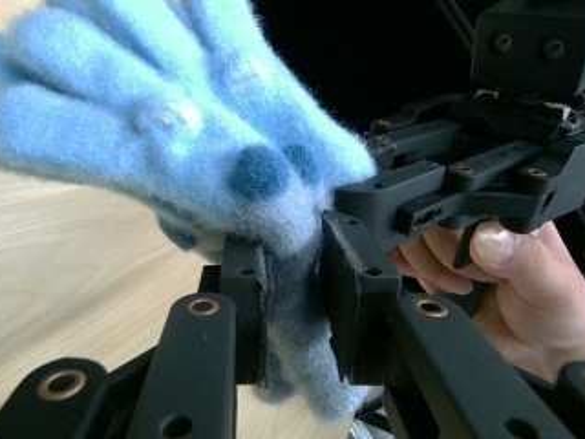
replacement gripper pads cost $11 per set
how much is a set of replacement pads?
$11

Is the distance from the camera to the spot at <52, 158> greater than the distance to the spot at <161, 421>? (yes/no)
Yes.

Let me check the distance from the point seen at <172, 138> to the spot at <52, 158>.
They're about 0.9 in apart.

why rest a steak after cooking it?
so it keeps more of its juices

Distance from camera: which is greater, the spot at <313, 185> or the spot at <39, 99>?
The spot at <313, 185> is the farther one.

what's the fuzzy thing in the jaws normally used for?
keeping hands warm

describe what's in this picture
A black gripper's jaws are pinching fuzzy blue knit glove material with darker blue dots, with a person's hand at the right and a light wood-grain surface below.

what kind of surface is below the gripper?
It's a light surface with a wood grain.

